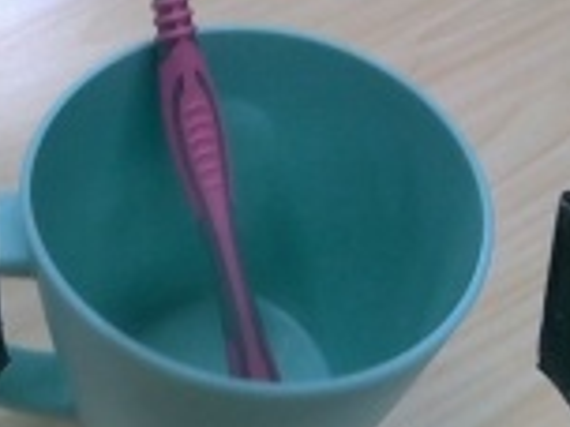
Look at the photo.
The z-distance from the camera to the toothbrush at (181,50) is 6.6 in.
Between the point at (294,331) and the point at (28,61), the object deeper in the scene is the point at (28,61).
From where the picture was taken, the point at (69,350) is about 5.8 in away.
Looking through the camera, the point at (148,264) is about 8.7 in away.
